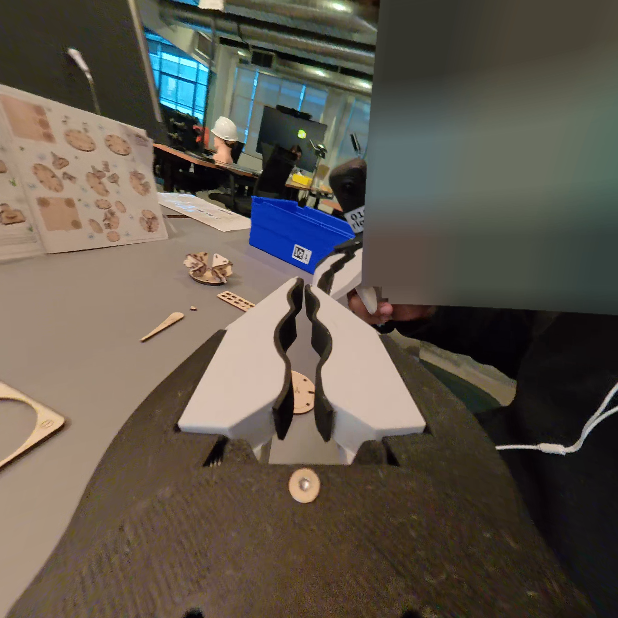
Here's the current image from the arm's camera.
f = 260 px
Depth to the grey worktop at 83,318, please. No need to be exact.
24 cm

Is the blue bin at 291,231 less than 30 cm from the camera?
no

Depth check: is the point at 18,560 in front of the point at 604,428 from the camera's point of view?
yes

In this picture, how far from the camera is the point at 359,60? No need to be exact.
434 cm

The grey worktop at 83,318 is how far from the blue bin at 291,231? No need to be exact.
38 cm

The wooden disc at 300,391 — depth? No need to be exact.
25 cm

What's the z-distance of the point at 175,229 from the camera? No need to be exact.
52 cm

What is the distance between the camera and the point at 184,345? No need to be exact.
25 cm

